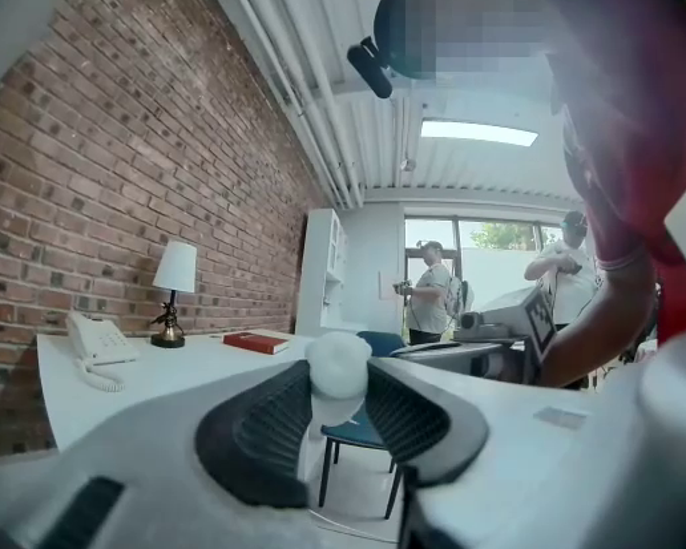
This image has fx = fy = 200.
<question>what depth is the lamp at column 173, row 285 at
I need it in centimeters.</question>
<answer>About 56.1 cm from the camera.</answer>
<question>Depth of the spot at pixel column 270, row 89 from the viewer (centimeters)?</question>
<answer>It's about 117.1 cm away.</answer>
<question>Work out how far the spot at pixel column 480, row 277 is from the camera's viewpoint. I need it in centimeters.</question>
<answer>It's roughly 300.1 cm from the lens.</answer>
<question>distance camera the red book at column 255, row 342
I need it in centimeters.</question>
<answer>About 76.3 cm.</answer>
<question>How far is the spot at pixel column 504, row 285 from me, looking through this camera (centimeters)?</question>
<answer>Looks like 291.1 cm.</answer>
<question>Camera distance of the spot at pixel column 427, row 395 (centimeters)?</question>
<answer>I'd estimate 7.0 cm.</answer>
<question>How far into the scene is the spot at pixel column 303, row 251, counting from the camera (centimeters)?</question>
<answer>Depth: 208.5 cm.</answer>
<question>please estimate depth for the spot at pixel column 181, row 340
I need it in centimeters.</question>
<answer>Roughly 61.3 cm.</answer>
